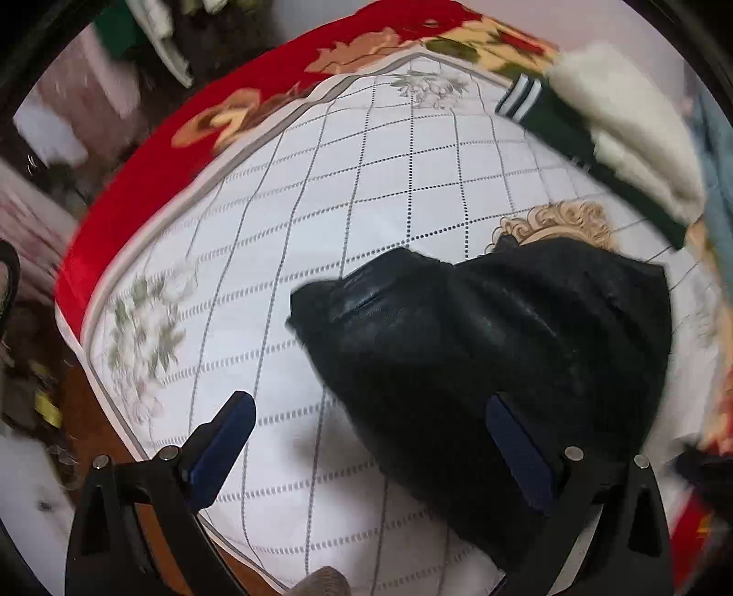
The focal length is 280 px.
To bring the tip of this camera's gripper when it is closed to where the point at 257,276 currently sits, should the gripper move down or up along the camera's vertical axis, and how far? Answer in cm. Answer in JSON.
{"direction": "up", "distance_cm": 7.0}

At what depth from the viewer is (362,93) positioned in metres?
0.354

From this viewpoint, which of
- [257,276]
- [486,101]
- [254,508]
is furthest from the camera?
[486,101]

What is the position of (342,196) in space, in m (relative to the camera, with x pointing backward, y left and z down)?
(-0.288, 0.030, -0.125)

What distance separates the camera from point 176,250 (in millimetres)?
273

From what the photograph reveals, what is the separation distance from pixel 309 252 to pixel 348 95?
0.983ft

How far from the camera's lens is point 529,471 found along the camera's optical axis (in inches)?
2.54

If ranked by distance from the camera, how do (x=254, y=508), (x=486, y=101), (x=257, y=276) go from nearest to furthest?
1. (x=254, y=508)
2. (x=257, y=276)
3. (x=486, y=101)

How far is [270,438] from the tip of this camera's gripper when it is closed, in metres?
0.138

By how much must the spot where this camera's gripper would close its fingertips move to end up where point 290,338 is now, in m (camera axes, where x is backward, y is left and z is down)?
(-0.111, 0.071, -0.012)

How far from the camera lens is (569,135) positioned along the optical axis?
0.268m

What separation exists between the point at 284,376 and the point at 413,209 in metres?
0.209

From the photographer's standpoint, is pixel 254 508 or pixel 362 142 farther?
pixel 362 142

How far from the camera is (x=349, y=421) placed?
215 mm

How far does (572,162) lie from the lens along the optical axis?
288 mm

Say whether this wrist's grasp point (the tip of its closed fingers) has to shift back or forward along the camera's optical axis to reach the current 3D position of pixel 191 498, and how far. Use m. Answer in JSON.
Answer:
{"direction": "back", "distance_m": 0.078}

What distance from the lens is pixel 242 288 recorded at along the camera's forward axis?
258 mm

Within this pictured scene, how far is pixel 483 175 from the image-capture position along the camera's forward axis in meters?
0.295

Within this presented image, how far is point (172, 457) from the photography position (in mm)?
60

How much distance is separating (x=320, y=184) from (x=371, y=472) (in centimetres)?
29.7

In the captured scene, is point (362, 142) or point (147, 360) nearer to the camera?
point (147, 360)

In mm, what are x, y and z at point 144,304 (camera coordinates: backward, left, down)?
(-255, 267, -10)

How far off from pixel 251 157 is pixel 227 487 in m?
0.388

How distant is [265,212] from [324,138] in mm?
135

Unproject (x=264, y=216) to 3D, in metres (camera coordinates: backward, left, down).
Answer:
(-0.283, 0.117, -0.106)

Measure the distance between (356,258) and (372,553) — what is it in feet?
0.901
